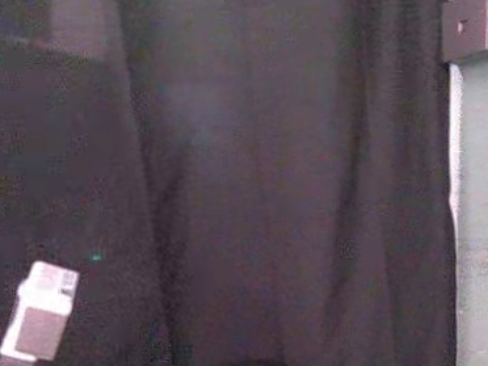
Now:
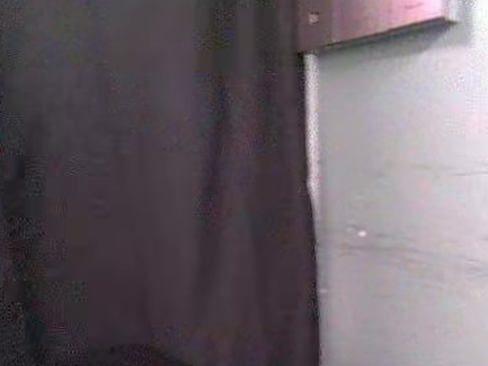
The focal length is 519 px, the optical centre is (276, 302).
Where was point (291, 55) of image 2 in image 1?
[435, 66]
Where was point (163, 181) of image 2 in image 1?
[299, 197]
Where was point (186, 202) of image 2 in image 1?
[321, 218]
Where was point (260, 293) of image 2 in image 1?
[392, 310]
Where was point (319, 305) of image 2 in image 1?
[454, 324]
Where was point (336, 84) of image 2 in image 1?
[483, 94]
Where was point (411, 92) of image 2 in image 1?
out of view
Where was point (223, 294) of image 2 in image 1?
[354, 311]
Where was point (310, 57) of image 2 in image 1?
[453, 68]
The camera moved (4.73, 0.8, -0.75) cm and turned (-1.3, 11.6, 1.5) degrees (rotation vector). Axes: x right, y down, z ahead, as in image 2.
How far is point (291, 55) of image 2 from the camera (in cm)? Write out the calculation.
In image 1: (435, 66)
Lens distortion: small
Corrected for the turn = (435, 66) rotated by (1.3, -11.6, -1.5) degrees = (320, 58)
Disparity in x = 320 − 291 = 29 px
Pixels from centre = 320 − 276 = 44 px
Depth = (focal length × move right − pixels from centre × move ahead) / disparity = (519 × 4.73 − 44 × (-0.75)) / 29 = (2454.87 − (-33)) / 29 = 2487.87 / 29 = 85.8 cm
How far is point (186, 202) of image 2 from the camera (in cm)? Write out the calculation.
In image 1: (321, 218)
Lens distortion: small
Corrected for the turn = (321, 218) rotated by (1.3, -11.6, -1.5) degrees = (213, 206)
Disparity in x = 213 − 186 = 27 px
Pixels from centre = 213 − 276 = -63 px
Depth = (focal length × move right − pixels from centre × move ahead) / disparity = (519 × 4.73 − (-63) × (-0.75)) / 27 = (2454.87 − 47.25) / 27 = 2407.62 / 27 = 89.2 cm
